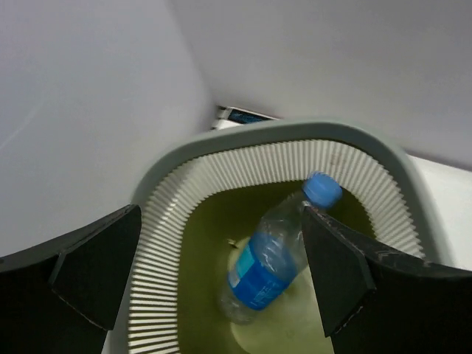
fingertip-to-blue-labelled bottle seen at (x=267, y=271) distance ... 0.196 metres
range to the bin seen at (x=171, y=193) from gripper tips ... 0.173 metres
